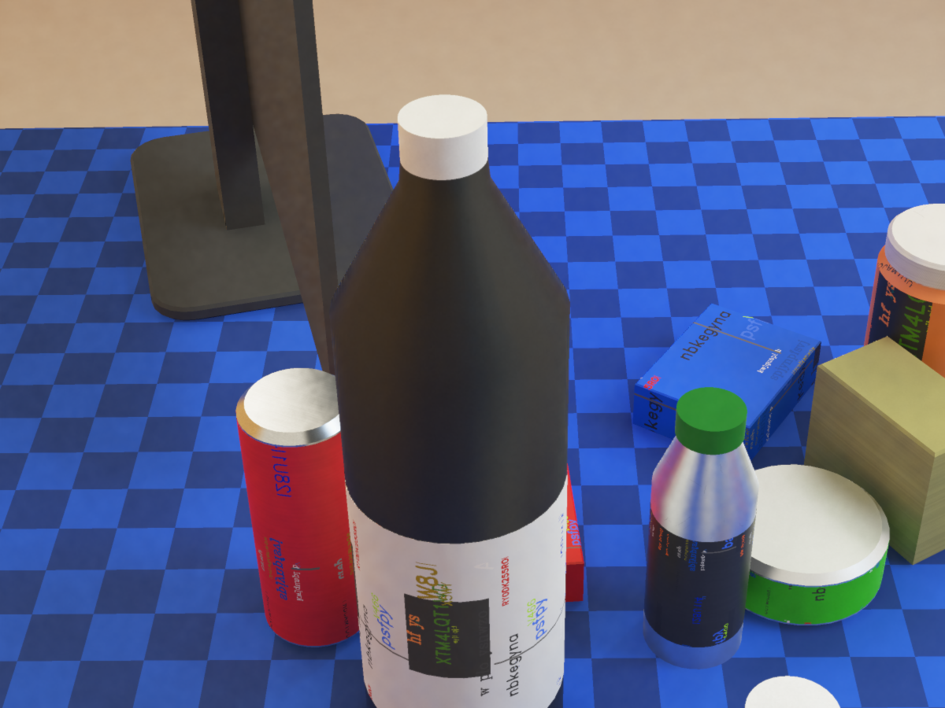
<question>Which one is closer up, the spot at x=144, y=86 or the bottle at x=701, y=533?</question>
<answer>the bottle at x=701, y=533</answer>
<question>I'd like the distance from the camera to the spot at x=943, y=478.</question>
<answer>30 inches</answer>
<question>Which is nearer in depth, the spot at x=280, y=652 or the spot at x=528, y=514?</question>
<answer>the spot at x=528, y=514</answer>
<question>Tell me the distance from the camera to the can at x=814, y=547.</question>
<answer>30 inches</answer>
